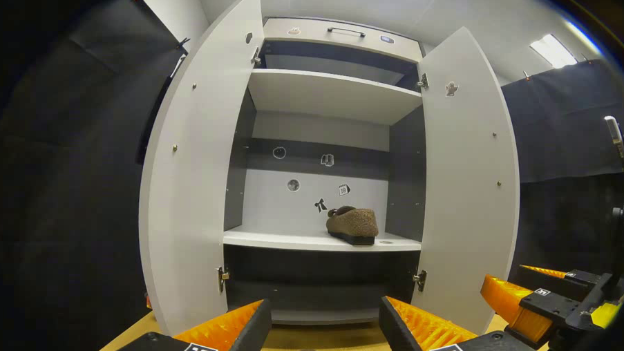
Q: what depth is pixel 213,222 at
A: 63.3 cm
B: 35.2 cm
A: B
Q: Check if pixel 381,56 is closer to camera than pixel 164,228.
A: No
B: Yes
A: A
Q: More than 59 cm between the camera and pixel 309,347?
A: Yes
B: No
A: B
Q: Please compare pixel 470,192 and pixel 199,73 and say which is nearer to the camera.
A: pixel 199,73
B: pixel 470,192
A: A
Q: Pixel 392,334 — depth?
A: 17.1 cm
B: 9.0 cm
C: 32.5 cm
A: B
